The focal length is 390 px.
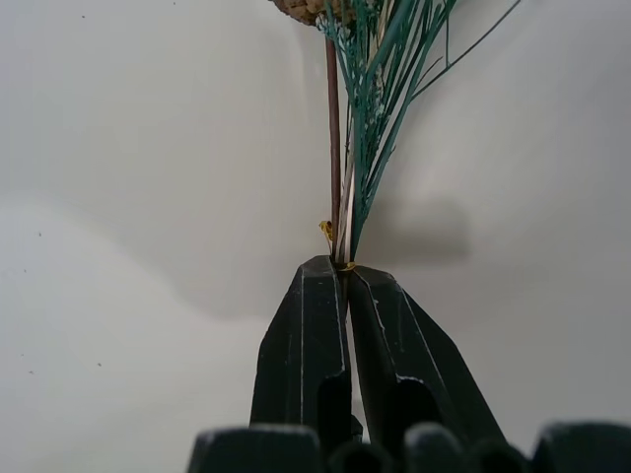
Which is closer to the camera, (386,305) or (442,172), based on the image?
(386,305)

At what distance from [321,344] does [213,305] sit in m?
0.079

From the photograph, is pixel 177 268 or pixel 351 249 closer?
pixel 351 249

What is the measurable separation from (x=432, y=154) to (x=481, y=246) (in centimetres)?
3.3

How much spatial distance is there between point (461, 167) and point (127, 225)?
0.111 meters

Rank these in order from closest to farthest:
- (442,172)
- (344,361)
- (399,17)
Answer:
(344,361)
(399,17)
(442,172)

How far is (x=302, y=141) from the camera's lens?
0.403 feet

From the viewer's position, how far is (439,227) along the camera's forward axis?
0.120 meters

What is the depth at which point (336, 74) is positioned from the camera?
0.318 ft

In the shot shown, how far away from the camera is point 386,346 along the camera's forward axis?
0.067m

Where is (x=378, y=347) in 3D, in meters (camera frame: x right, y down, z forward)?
(0.012, 0.020, 0.068)

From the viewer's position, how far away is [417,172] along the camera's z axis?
118 mm

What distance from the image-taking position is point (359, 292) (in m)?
0.083

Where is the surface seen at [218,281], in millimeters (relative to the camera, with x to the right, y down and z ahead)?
(-32, 16, 134)

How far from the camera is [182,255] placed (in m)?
0.134

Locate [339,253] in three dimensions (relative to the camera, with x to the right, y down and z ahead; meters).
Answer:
(0.007, 0.005, 0.097)

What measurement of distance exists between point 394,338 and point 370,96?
0.054 m

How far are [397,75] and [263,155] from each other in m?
0.049

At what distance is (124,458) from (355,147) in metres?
0.142

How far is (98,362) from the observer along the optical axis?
14.1 cm

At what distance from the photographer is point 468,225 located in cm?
12.1

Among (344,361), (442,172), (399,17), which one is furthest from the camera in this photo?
(442,172)
